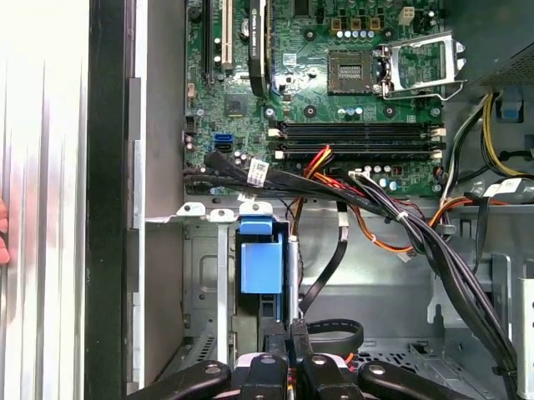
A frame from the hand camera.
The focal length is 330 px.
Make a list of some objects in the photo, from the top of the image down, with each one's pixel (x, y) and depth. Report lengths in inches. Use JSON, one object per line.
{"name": "black RAM slot", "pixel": [207, 48], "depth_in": 12.2}
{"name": "green computer motherboard", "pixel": [321, 67], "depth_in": 12.4}
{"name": "metal CPU socket bracket", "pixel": [390, 87], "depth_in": 12.2}
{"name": "yellow wire", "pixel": [487, 109], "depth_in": 11.5}
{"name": "black RAM slot", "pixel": [296, 130], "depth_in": 12.1}
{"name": "black RAM slot", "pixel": [325, 137], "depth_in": 12.1}
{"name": "black RAM slot", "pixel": [291, 152], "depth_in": 11.5}
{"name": "blue plastic drive bracket", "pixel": [249, 225], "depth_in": 6.7}
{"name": "black flat cable", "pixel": [340, 252], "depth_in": 10.5}
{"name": "blue plastic drive bracket", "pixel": [261, 262], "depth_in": 6.8}
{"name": "black flat cable", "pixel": [352, 343], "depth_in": 7.3}

